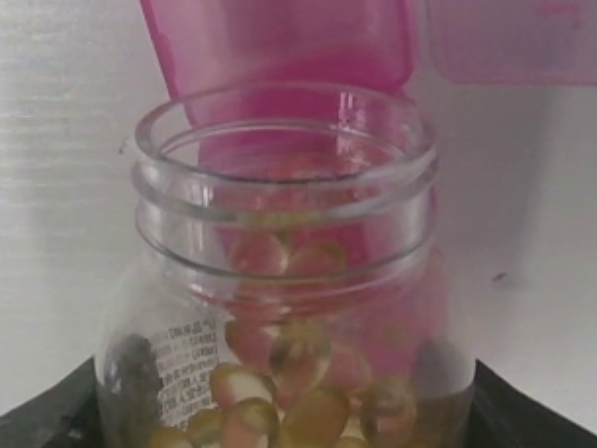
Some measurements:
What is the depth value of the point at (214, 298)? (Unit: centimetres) 9.1
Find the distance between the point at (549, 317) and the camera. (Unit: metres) 0.176
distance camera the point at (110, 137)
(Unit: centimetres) 14.8
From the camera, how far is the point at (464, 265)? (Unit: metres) 0.167
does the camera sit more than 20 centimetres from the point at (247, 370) no
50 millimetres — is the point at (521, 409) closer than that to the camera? no
